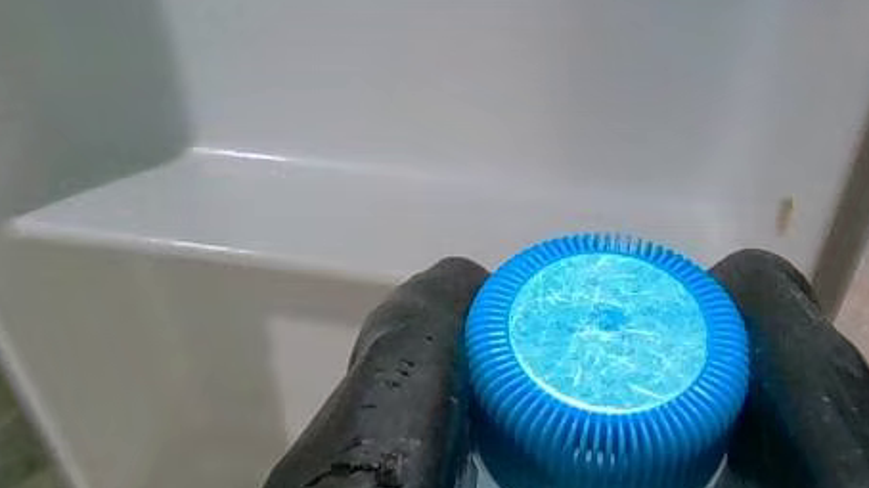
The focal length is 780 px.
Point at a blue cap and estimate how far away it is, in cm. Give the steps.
Pixel: (603, 345)
Edges: (473, 382), (747, 382)
Apparent size = 747 − 473 = 274 px
Real size ≈ 2.7 cm
Depth = focal length × real size / apparent size = 780 × 2.7 / 274 = 7.7 cm
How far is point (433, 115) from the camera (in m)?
0.324
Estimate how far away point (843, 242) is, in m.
0.242
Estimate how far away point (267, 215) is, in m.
0.317
